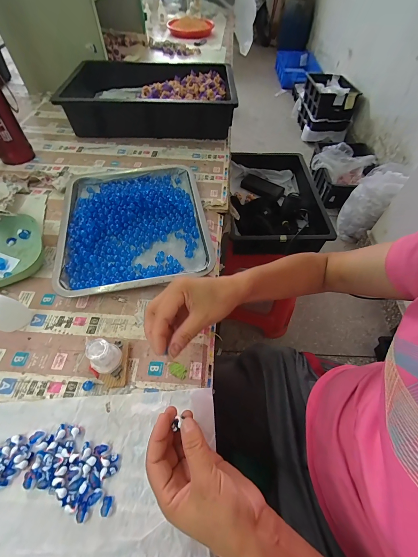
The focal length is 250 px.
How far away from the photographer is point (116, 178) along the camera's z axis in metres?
0.57

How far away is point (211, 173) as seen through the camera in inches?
24.19

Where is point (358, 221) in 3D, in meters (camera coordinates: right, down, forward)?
(0.810, -0.305, 1.376)

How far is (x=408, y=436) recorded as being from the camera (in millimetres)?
225

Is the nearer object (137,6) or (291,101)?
(137,6)

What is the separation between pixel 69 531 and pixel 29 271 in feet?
1.19

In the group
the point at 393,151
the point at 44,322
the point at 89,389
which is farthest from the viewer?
the point at 393,151

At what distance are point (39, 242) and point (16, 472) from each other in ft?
1.15

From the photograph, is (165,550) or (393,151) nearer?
(165,550)

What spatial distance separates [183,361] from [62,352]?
173 mm

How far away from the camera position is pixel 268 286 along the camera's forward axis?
36.3 cm

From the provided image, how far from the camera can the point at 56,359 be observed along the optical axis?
357 mm

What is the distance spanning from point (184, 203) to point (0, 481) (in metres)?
0.48

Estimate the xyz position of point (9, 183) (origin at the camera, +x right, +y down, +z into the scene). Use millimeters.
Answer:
(-404, -192, 538)

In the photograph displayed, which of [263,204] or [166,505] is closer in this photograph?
[166,505]

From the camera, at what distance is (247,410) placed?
1.495 feet

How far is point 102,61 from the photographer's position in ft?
2.65

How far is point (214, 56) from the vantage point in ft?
3.86

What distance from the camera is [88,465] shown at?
27.8 cm

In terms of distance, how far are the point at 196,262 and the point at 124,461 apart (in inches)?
11.76

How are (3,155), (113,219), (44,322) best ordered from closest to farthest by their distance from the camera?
(44,322) → (113,219) → (3,155)

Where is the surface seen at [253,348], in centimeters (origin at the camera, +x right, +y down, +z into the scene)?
(9.2, 14.5, 50.8)

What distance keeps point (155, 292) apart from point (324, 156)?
161.0cm
